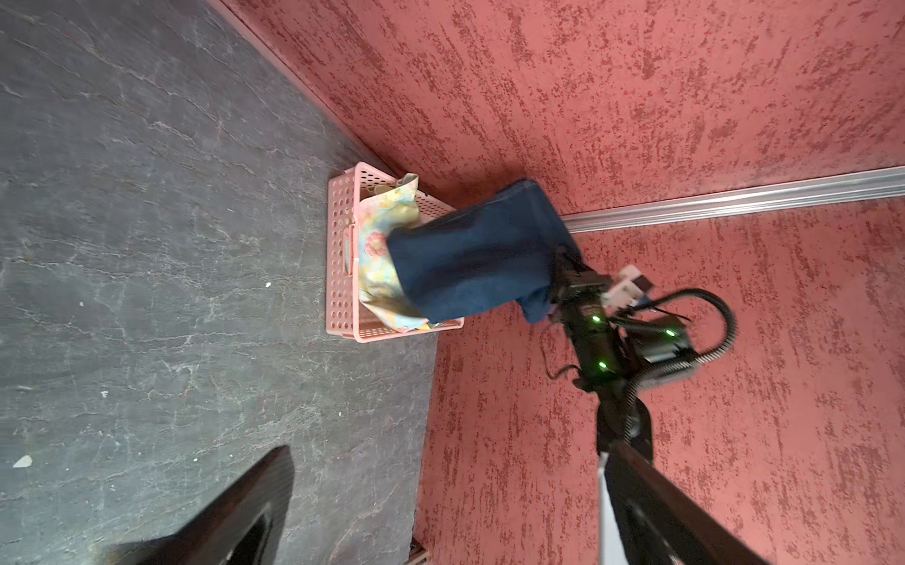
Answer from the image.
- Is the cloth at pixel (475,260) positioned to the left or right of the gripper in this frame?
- Right
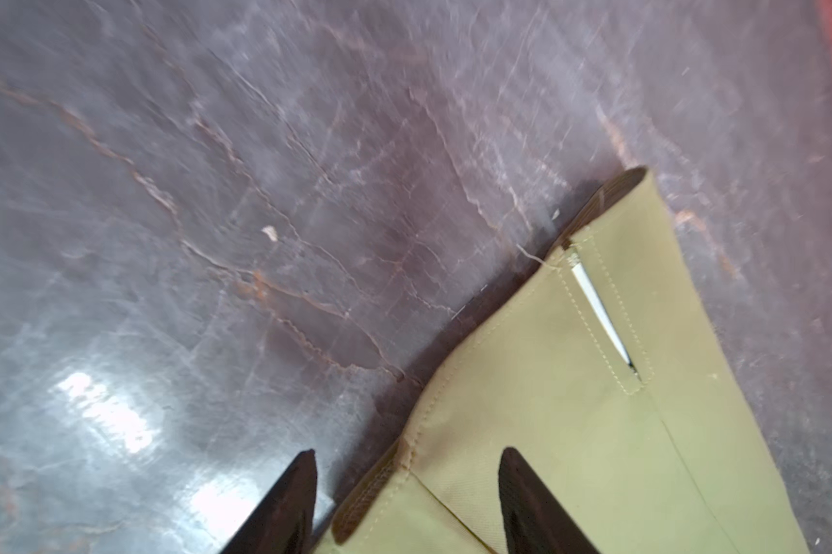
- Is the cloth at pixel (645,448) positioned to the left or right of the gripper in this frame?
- Right
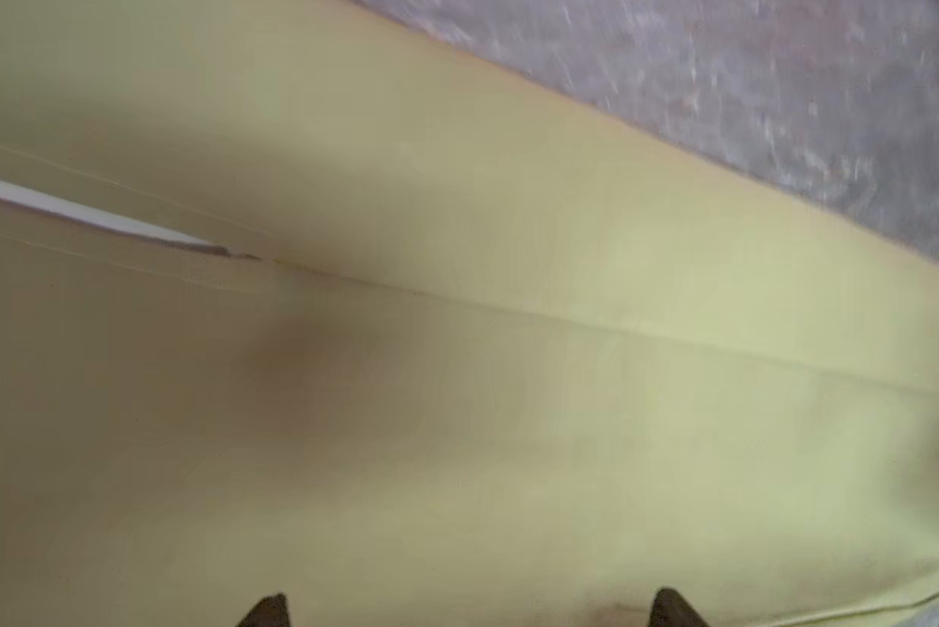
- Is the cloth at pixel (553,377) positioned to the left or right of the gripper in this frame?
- Right
